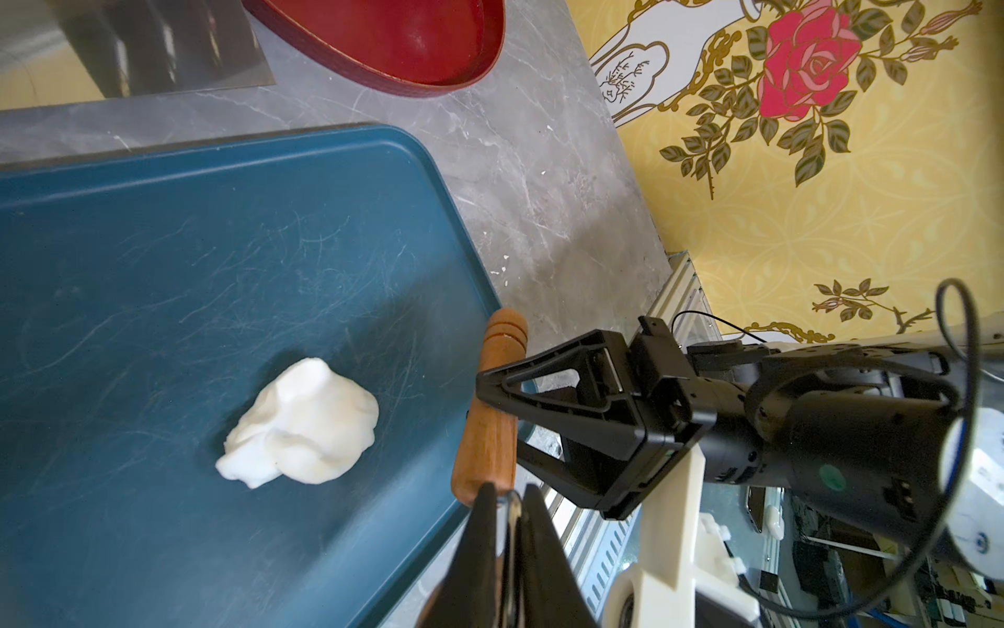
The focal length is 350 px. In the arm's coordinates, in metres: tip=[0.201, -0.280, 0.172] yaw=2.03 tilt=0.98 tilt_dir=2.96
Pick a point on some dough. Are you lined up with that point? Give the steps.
Dough: at (301, 422)
Where the gripper would land if lowered straight down: (336, 451)
Gap right in the picture ≈ -0.020 m
Gap up in the picture ≈ 0.016 m
Picture right, in the arm's axes = (cos(yaw), sin(yaw)) = (cos(2.03), sin(2.03)) = (-0.443, 0.896)
Picture up, in the arm's axes = (-sin(yaw), cos(yaw)) = (-0.896, -0.443)
Move = gap right * picture right + gap up * picture up = -0.020 * (-0.443, 0.896) + 0.016 * (-0.896, -0.443) = (-0.005, -0.025) m
Goal = tip + move = (0.201, -0.280) + (-0.005, -0.025) = (0.196, -0.305) m
Distance to move = sqrt((-0.005)^2 + (-0.025)^2) = 0.025 m
Lined up (within 0.02 m)? 0.025 >= 0.02, so no
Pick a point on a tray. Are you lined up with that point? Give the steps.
Tray: at (162, 245)
Where the gripper would land if lowered straight down: (336, 451)
Gap right in the picture ≈ -0.091 m
Gap up in the picture ≈ 0.100 m
Picture right, in the arm's axes = (cos(yaw), sin(yaw)) = (cos(2.03), sin(2.03)) = (-0.443, 0.896)
Picture up, in the arm's axes = (-sin(yaw), cos(yaw)) = (-0.896, -0.443)
Move = gap right * picture right + gap up * picture up = -0.091 * (-0.443, 0.896) + 0.100 * (-0.896, -0.443) = (-0.049, -0.126) m
Goal = tip + move = (0.201, -0.280) + (-0.049, -0.126) = (0.152, -0.406) m
Distance to move = sqrt((-0.049)^2 + (-0.126)^2) = 0.135 m
Lined up (within 0.02 m)? 0.135 >= 0.02, so no
